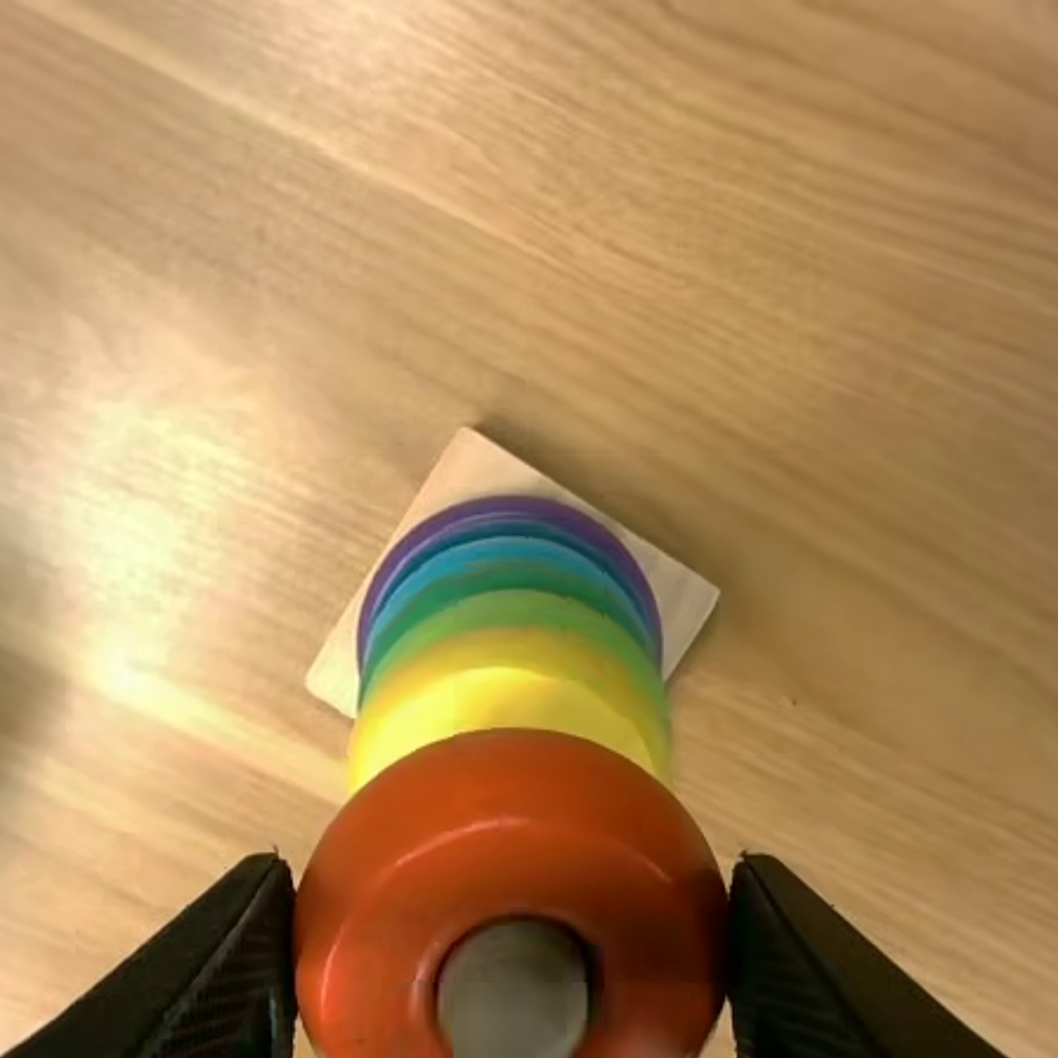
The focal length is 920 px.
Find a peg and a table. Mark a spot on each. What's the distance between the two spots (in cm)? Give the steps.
Peg: at (513, 1002), depth ≈ 8.3 cm
Table: at (952, 355), depth ≈ 25.7 cm
Difference across the image ≈ 15.9 cm
Depth difference = 25.7 - 8.3 = 17.4 cm
Distance = √(difference across the image² + depth difference²) = √(15.9² + 17.4²) = 23.6 cm
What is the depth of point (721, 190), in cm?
25.0
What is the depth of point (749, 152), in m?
0.249
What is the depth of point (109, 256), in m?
0.252
